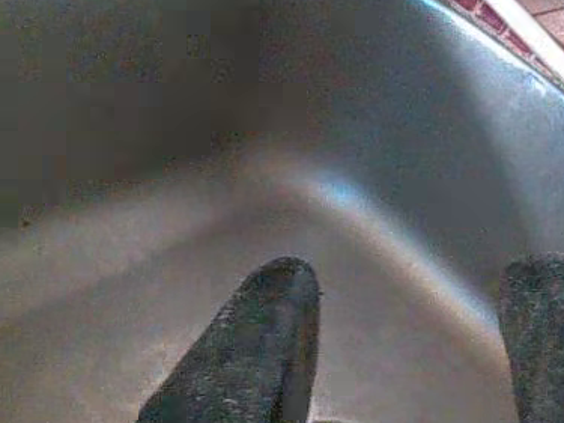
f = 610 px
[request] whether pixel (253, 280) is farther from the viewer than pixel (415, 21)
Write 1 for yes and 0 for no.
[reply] 0
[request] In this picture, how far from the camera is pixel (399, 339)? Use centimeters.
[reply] 32.9 cm
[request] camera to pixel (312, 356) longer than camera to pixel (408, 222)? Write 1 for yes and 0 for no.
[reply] 0
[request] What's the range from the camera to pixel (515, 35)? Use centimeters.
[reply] 28.7 cm
